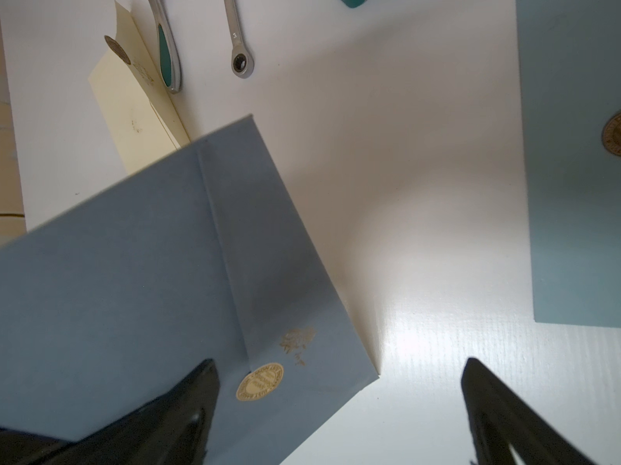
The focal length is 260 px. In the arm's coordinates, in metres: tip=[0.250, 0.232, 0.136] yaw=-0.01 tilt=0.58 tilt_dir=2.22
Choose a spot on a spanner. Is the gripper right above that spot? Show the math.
Spanner: at (241, 63)
Spot straight below the gripper: (397, 290)
Gap right in the picture ≈ -0.158 m
Gap up in the picture ≈ 0.204 m
Picture right, in the arm's axes = (cos(yaw), sin(yaw)) = (cos(-0.01), sin(-0.01)) = (1.000, -0.010)
Picture up, in the arm's axes = (-sin(yaw), cos(yaw)) = (0.010, 1.000)
Move = gap right · picture right + gap up · picture up = -0.158 · (1.000, -0.010) + 0.204 · (0.010, 1.000) = (-0.156, 0.206) m
Target = tip + move = (0.250, 0.232) + (-0.156, 0.206) = (0.094, 0.438) m
Length of the move = √((-0.156)² + 0.206²) = 0.258 m
Lined up (within 0.02 m)? 0.258 ≥ 0.02, so no
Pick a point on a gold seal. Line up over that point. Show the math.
Gold seal: at (262, 381)
Spot straight below the gripper: (397, 290)
Gap right in the picture ≈ -0.053 m
Gap up in the picture ≈ -0.027 m
Picture right, in the arm's axes = (cos(yaw), sin(yaw)) = (cos(-0.01), sin(-0.01)) = (1.000, -0.010)
Picture up, in the arm's axes = (-sin(yaw), cos(yaw)) = (0.010, 1.000)
Move = gap right · picture right + gap up · picture up = -0.053 · (1.000, -0.010) + (-0.027) · (0.010, 1.000) = (-0.053, -0.026) m
Target = tip + move = (0.250, 0.232) + (-0.053, -0.026) = (0.197, 0.206) m
Length of the move = √((-0.053)² + (-0.026)²) = 0.059 m
Lined up to begin with (within 0.02 m)? 0.059 ≥ 0.02, so no
